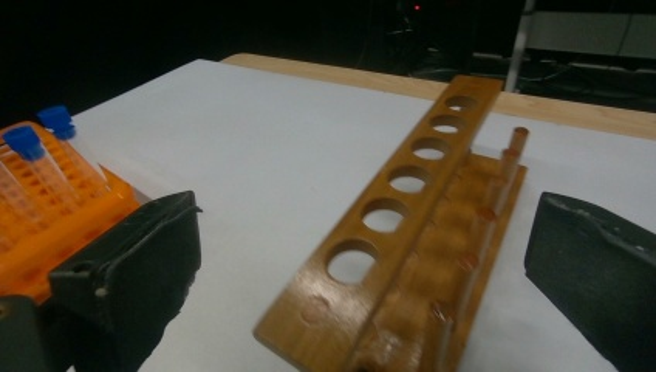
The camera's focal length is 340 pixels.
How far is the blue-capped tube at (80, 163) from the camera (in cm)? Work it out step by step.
Physical size ~ 7.2 cm
Edge pixels: (49, 107), (98, 195)
Size in the image = sqrt((98 - 49)**2 + (195 - 107)**2) = 101 px
Distance from the camera = focal length * physical size / size in the image = 340 * 7.2 / 101 = 24.2 cm
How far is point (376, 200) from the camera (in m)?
0.167
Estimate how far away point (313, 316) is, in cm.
12.2
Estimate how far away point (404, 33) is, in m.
1.811
